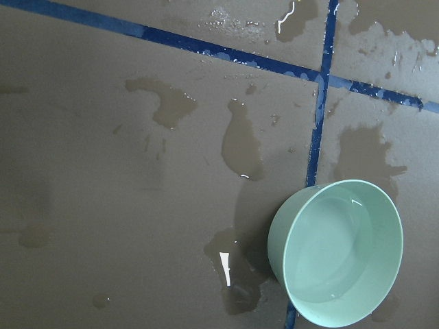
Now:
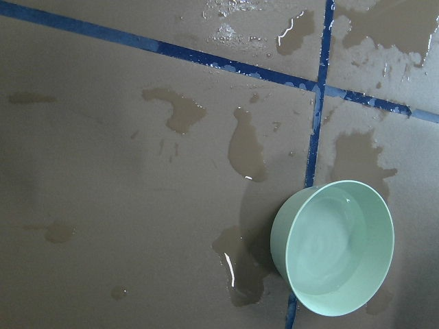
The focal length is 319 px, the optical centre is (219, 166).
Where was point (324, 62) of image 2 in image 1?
[328, 49]
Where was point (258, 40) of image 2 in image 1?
[256, 25]
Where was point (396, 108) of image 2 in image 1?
[407, 100]
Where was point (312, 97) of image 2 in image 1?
[315, 88]
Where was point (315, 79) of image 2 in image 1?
[318, 69]
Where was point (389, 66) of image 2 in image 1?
[399, 54]
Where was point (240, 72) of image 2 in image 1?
[235, 60]
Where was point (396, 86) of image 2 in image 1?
[407, 76]
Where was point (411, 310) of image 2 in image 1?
[420, 317]
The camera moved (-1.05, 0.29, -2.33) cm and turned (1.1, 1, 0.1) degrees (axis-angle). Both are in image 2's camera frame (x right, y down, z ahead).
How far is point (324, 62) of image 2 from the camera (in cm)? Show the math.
In image 1: (328, 49)
Lens distortion: small
With the camera's turn undone = (328, 49) rotated by (-1.1, -1, -0.1) degrees = (321, 56)
Shift in y = 56 - 62 = -6 px, too small to triangulate
Depth by eye ≈ 31.4 cm
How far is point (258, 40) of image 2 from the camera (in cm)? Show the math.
In image 1: (256, 25)
Lens distortion: small
With the camera's turn undone = (256, 25) rotated by (-1.1, -1, -0.1) degrees = (250, 32)
Shift in x = 250 - 258 = -8 px, too small to triangulate
Depth by eye ≈ 28.6 cm
